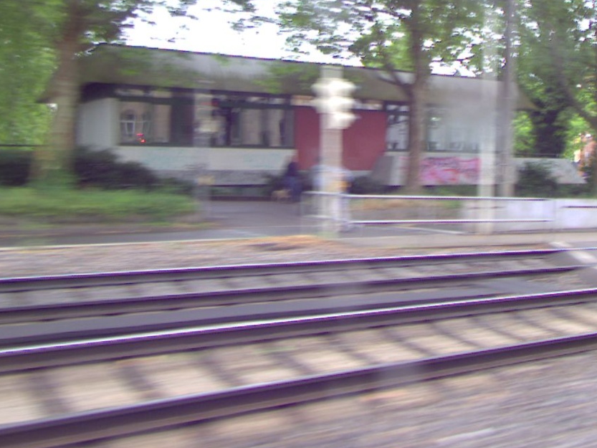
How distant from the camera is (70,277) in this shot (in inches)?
328

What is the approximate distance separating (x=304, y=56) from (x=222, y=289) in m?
23.0

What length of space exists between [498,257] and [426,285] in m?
3.84

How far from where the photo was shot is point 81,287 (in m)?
7.36

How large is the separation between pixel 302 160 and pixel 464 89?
8863 mm

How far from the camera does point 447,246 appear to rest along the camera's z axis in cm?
1209

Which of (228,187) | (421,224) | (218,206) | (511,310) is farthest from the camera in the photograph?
(228,187)

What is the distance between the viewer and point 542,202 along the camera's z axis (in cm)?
1736

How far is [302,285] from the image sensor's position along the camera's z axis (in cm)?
770

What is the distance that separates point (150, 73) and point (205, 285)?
16621 mm

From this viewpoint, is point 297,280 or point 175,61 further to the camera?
point 175,61

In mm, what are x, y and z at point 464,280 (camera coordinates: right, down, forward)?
(2095, 684, 8833)

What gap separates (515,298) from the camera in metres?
8.08

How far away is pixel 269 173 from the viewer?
25.8m

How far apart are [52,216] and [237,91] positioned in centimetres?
1428

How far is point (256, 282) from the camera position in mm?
8358

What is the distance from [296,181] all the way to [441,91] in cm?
1026

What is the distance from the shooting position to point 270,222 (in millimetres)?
15476

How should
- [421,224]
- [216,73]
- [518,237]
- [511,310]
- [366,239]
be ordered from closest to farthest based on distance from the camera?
1. [511,310]
2. [366,239]
3. [518,237]
4. [421,224]
5. [216,73]

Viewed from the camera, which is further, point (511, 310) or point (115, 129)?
point (115, 129)

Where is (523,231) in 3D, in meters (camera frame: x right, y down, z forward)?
(4.70, 0.15, 14.53)

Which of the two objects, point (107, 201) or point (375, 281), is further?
point (107, 201)

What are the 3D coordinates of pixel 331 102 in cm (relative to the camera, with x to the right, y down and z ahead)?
(63, -218, 1308)
